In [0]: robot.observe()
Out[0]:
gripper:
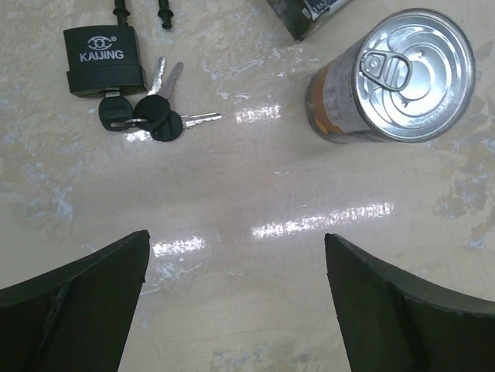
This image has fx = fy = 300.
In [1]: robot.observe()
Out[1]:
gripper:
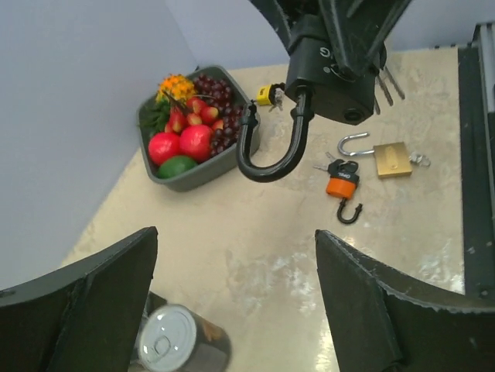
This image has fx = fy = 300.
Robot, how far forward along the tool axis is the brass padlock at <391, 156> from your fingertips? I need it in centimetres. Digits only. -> 28.6
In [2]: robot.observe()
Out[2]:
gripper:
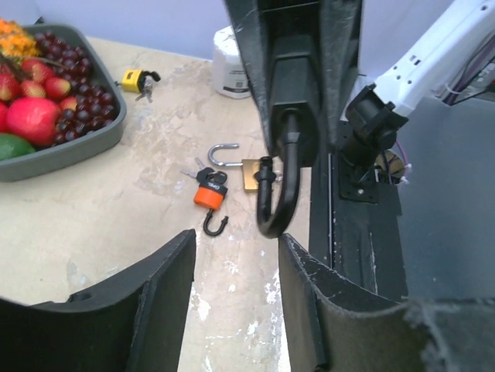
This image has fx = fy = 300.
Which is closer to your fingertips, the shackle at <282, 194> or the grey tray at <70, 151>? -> shackle
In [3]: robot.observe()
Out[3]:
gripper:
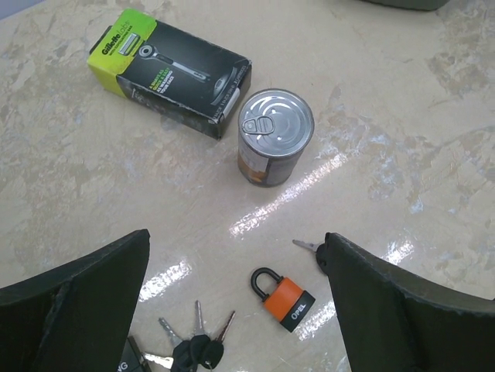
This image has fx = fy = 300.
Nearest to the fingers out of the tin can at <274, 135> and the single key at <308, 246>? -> tin can
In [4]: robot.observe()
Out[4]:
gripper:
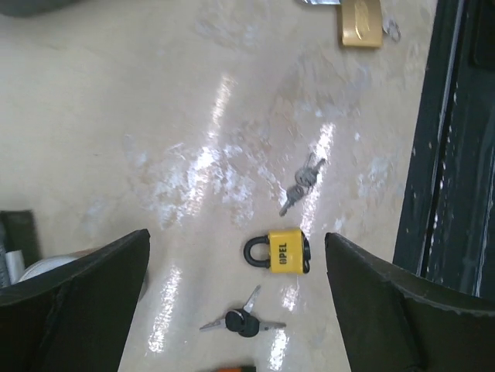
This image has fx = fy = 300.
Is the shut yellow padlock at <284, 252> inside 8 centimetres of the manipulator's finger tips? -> no
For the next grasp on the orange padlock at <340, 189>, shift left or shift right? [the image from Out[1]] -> right
